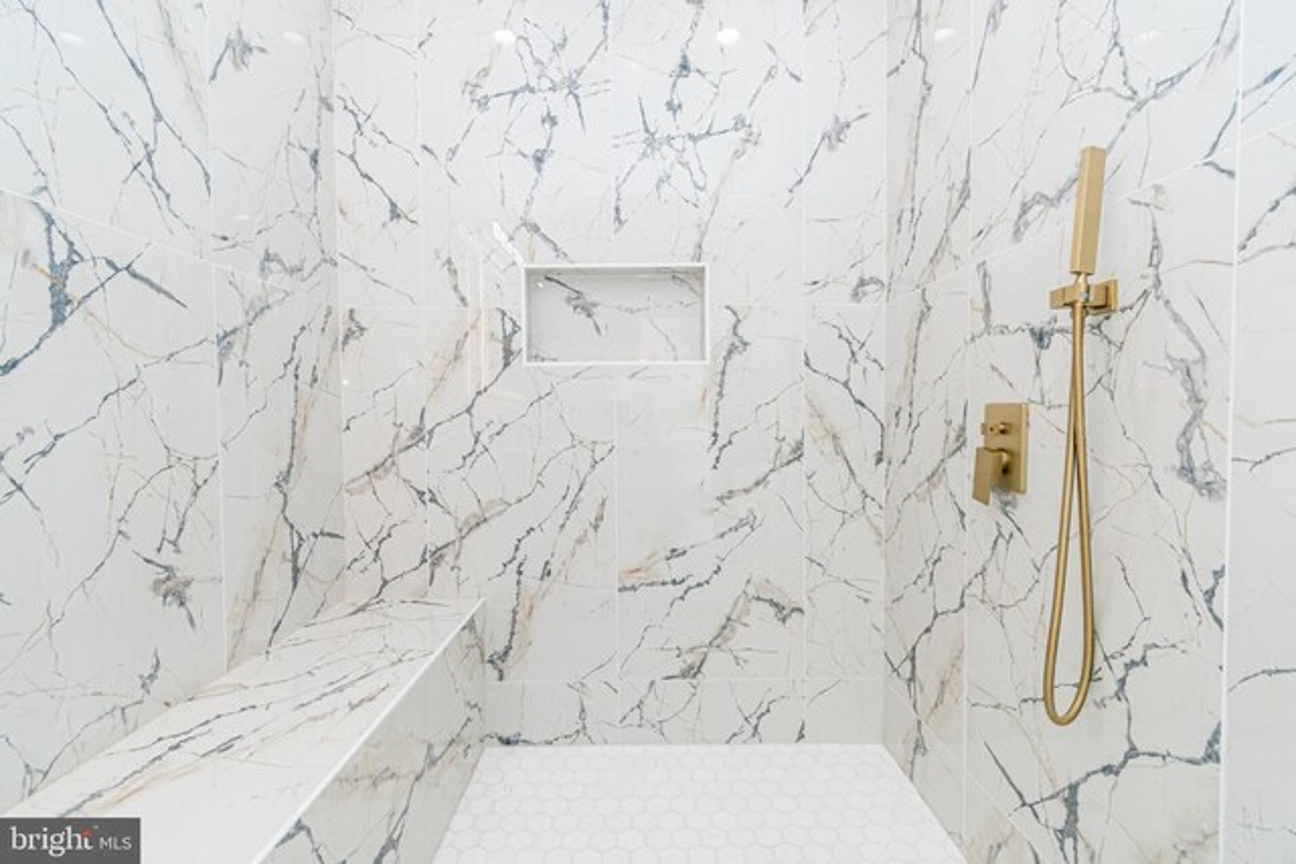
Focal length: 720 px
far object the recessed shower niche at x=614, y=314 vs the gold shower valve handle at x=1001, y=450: the recessed shower niche
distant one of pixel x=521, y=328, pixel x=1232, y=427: pixel x=521, y=328
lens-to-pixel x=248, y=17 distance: 1.61 m
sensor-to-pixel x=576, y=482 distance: 1.94 m
